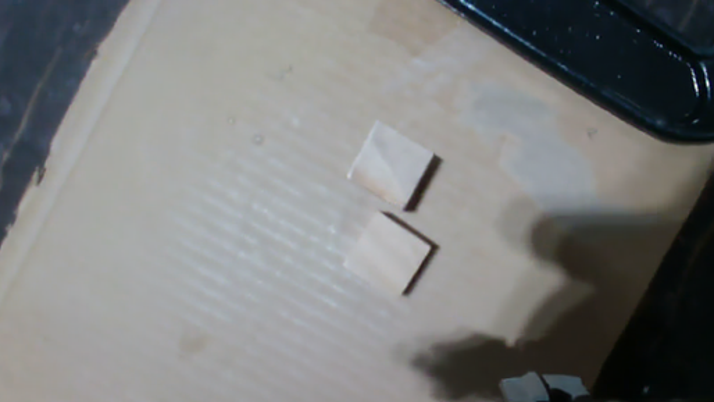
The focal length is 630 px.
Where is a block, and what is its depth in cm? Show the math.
Pixel: (391, 164)
Edges: (362, 149), (420, 182)
Span in pixels = sqrt((420 - 362)**2 + (182 - 149)**2) = 67 px
Physical span ~ 3.0 cm
Distance from the camera = focal length * physical span / span in pixels = 630 * 3.0 / 67 = 28.2 cm
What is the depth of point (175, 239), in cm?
31.0
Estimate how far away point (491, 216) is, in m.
0.31
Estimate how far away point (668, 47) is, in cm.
30.3
